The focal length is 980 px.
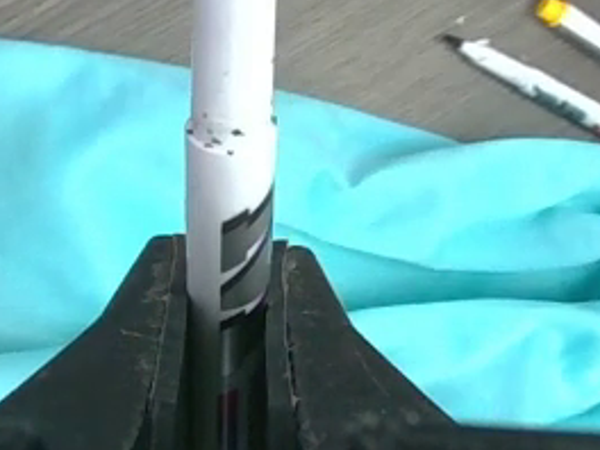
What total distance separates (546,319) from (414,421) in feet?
0.867

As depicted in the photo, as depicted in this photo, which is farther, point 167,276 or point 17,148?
point 17,148

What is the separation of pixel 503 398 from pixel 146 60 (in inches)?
6.48

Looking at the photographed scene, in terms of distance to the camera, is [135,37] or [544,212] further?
[544,212]

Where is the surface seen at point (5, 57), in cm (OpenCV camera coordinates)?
(-9.3, -5.2, 30.0)

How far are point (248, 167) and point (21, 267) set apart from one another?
0.738 feet

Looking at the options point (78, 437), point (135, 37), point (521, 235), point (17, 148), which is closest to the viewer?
point (78, 437)

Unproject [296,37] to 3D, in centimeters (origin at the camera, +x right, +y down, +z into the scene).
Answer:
(-0.2, -6.6, 34.5)

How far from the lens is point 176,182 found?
1.023ft

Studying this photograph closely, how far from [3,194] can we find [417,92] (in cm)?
15.2

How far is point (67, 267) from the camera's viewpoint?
0.310 meters

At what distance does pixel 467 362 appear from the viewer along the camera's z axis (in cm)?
33.6

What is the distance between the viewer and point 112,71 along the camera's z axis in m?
0.306

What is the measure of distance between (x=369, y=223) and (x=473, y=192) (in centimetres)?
3.8

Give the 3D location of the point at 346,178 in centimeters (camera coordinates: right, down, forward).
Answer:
(1.5, -1.6, 32.6)

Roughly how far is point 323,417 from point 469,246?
0.892ft

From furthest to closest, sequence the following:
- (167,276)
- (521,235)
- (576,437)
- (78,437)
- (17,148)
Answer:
(521,235) → (17,148) → (167,276) → (78,437) → (576,437)

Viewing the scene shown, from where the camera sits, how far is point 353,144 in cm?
33.6

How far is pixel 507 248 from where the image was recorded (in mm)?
353

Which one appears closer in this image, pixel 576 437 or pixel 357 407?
pixel 576 437

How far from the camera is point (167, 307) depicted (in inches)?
4.40

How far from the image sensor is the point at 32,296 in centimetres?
31.1

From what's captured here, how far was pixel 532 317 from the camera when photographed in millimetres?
337
